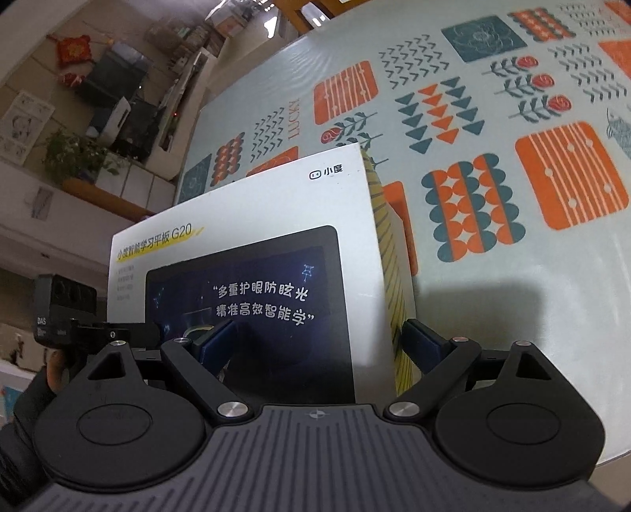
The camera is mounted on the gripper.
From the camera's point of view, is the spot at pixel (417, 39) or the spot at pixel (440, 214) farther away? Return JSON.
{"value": "spot at pixel (417, 39)"}
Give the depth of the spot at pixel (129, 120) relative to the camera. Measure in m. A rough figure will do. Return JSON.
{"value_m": 1.9}
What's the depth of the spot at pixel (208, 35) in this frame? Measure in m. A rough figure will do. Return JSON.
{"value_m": 2.7}
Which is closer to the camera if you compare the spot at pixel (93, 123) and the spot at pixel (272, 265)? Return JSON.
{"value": "spot at pixel (272, 265)"}
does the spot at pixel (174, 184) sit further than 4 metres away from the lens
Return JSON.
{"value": false}
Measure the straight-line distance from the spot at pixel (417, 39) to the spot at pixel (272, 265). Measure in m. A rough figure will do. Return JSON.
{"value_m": 0.4}
